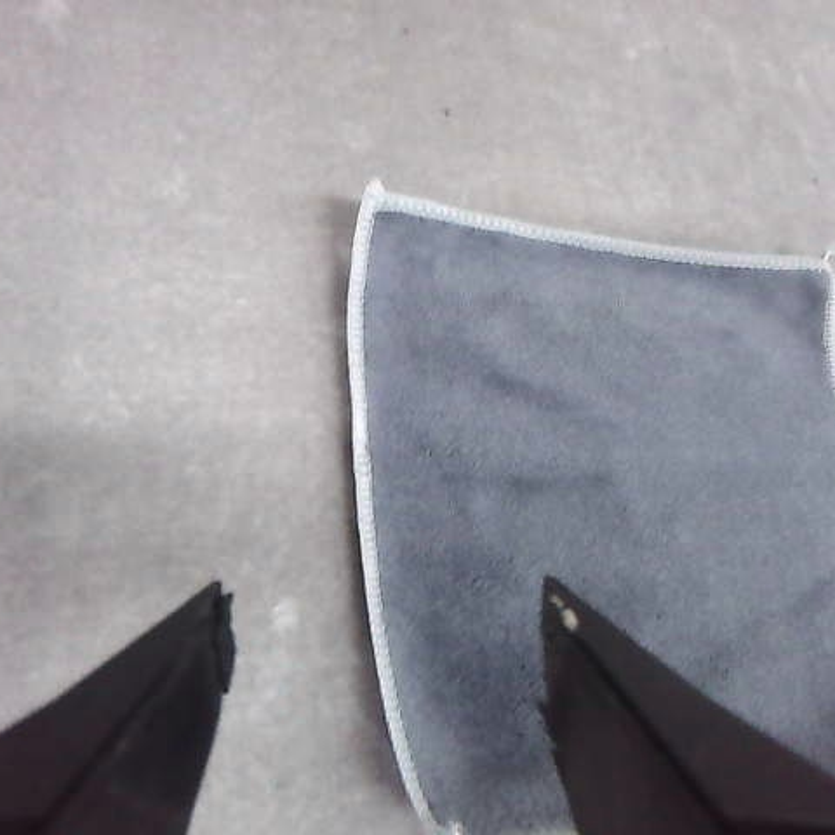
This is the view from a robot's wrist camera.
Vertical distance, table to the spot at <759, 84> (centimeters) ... 0
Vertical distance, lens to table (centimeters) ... 25
